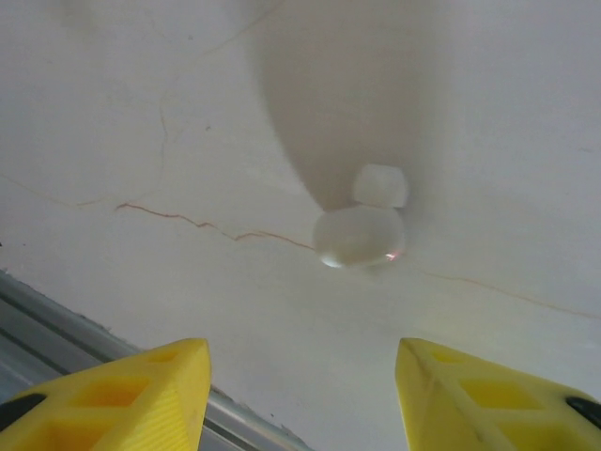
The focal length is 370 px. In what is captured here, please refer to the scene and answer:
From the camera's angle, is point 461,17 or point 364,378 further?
point 364,378

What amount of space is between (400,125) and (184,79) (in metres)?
0.059

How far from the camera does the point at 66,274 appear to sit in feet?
0.514

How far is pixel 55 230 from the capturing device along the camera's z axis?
148 millimetres

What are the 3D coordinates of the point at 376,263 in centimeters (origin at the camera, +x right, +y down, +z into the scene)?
(1.8, 0.9, 8.7)

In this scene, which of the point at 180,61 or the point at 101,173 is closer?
the point at 180,61

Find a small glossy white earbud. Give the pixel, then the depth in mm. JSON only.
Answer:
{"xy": [359, 236], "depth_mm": 82}

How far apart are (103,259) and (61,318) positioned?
55 millimetres

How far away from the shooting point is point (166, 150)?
11.1cm

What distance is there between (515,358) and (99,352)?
0.168 meters

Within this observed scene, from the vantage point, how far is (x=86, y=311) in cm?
16.1

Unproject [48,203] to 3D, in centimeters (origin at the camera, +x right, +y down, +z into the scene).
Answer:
(-9.9, -0.9, 14.4)

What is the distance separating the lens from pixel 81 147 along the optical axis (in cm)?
12.6

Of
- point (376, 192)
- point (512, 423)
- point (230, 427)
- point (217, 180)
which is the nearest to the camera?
point (512, 423)

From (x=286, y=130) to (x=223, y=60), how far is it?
24mm

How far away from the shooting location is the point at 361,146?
0.286 feet

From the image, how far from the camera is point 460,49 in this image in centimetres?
7.3

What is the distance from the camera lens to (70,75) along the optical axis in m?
0.116
